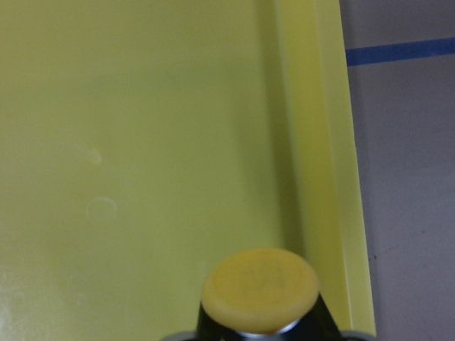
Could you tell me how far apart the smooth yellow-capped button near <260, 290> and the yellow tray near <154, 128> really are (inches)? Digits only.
4.4
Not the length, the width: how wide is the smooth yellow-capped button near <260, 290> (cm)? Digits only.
4.0
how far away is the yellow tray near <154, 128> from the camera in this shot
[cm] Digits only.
21.2
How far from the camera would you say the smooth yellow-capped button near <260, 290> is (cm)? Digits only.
13.7
